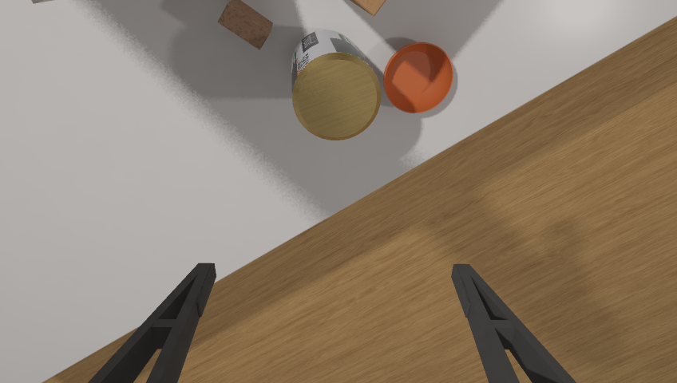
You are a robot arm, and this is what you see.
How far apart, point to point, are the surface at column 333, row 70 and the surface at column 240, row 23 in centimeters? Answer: 9.4
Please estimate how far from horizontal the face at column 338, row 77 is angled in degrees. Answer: 0
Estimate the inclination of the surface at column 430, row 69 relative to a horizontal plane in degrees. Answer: 2
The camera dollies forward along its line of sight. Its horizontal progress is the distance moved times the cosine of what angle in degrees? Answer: 62
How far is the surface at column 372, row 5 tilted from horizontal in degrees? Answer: 0
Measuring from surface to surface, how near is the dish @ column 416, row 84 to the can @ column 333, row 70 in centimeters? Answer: 2.1
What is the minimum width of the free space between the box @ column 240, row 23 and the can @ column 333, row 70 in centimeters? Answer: 2.9
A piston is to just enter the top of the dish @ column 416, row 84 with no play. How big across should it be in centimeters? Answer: 6.6
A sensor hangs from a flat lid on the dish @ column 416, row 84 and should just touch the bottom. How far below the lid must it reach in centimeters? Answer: 2.1
